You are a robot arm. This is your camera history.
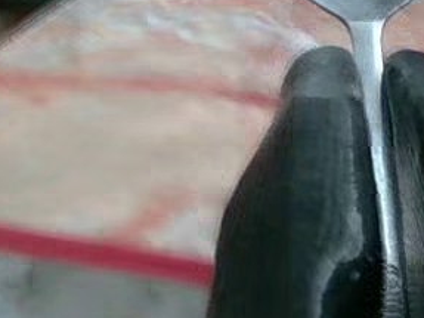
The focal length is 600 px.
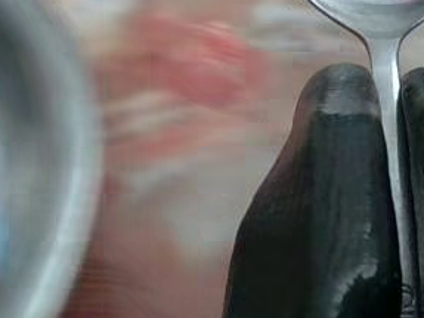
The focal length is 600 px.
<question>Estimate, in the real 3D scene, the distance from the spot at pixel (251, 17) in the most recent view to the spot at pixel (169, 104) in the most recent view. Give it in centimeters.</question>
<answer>5.9</answer>
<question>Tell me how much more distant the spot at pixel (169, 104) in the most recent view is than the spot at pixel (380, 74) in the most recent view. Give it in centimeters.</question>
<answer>7.9</answer>
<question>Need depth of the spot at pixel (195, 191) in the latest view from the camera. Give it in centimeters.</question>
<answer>15.7</answer>
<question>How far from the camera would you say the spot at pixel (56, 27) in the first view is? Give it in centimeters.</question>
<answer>43.7</answer>
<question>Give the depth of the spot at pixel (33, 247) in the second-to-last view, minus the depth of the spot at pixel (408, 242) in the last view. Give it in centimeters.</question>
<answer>18.6</answer>
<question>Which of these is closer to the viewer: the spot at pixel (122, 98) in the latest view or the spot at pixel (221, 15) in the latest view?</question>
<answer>spot at pixel (122, 98) in the latest view</answer>
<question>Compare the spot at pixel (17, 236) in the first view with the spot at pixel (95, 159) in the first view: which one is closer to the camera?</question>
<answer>spot at pixel (17, 236) in the first view</answer>
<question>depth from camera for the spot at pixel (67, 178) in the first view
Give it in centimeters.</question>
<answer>28.8</answer>
